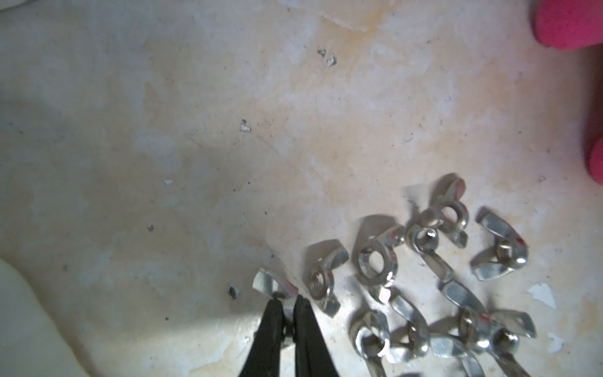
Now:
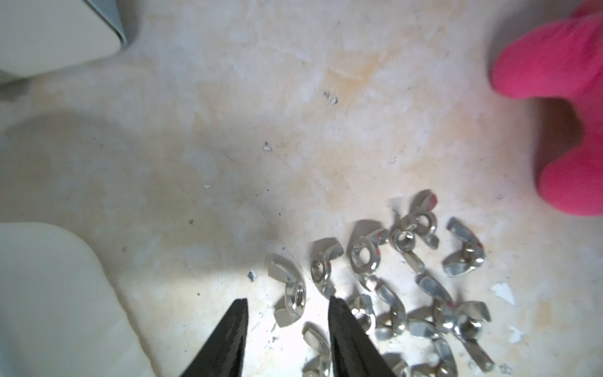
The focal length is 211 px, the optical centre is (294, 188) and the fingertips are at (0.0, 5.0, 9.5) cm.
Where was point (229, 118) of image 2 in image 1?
[193, 89]
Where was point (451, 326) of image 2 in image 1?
[487, 345]
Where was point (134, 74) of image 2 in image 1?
[57, 32]
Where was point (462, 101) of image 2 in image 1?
[496, 57]
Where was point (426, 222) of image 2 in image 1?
[454, 216]
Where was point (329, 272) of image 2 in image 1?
[332, 285]
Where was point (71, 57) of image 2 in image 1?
out of view
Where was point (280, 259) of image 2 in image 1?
[269, 269]
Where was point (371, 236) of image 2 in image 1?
[384, 236]
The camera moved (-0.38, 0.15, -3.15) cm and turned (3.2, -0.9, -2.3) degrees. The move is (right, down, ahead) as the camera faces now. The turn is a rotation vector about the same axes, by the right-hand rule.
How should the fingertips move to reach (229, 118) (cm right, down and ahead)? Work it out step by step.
In image 1: (193, 89)
Lens distortion: small
Corrected for the turn = (193, 89) rotated by (-3.2, 0.9, 2.3) degrees = (203, 100)
Shift in x = 203 - 229 = -26 px
Pixels from centre = 203 - 294 = -91 px
Depth = (focal length * move right - pixels from centre * move ahead) / shift = (211 * (-0.38) - (-91) * (-3.15)) / (-26) = (-80.18 - 286.65) / (-26) = -366.83 / (-26) = 14.1 cm
Right of the camera: about -4.3 cm
Down from the camera: about -4.4 cm
From the fingertips = (right, down, depth) - fingertips = (-4.3, -4.4, 14.1) - (0.0, 5.0, 9.5) = (-4.3, -9.4, 4.6) cm
Between the fingers? no
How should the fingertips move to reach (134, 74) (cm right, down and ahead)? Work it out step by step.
In image 1: (57, 32)
Lens distortion: small
Corrected for the turn = (57, 32) rotated by (-3.2, 0.9, 2.3) degrees = (79, 43)
Shift in x = 79 - 134 = -55 px
Pixels from centre = 79 - 294 = -215 px
Depth = (focal length * move right - pixels from centre * move ahead) / shift = (211 * (-0.38) - (-215) * (-3.15)) / (-55) = (-80.18 - 677.25) / (-55) = -757.43 / (-55) = 13.8 cm
Right of the camera: about -10.5 cm
Down from the camera: about -7.0 cm
From the fingertips = (right, down, depth) - fingertips = (-10.5, -7.0, 13.8) - (0.0, 5.0, 9.5) = (-10.5, -12.0, 4.3) cm
Between the fingers? no
